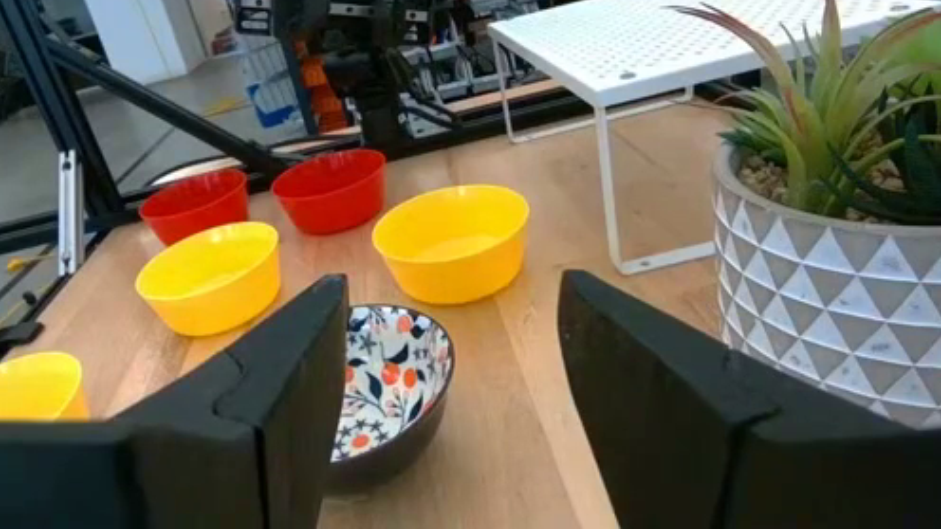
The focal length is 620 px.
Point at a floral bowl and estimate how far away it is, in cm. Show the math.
Location: (397, 342)
Opposite edges: (384, 480), (405, 309)
Span in the image = √((405 − 384)² + (480 − 309)²) = 172 px
True span ≈ 9.0 cm
Depth = focal length × true span ÷ span in the image = 620 × 9.0 ÷ 172 = 32.4 cm
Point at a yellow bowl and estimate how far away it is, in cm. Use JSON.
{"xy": [452, 234], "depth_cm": 52.1}
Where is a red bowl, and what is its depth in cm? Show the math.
Location: (334, 198)
Opposite edges: (283, 205), (385, 180)
Span in the image = √((385 − 283)² + (205 − 180)²) = 105 px
True span ≈ 10.1 cm
Depth = focal length × true span ÷ span in the image = 620 × 10.1 ÷ 105 = 59.6 cm
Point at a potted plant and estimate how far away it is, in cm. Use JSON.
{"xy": [852, 160], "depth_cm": 22.3}
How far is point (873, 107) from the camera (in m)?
0.21
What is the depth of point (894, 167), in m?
0.22
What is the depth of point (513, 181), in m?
0.61
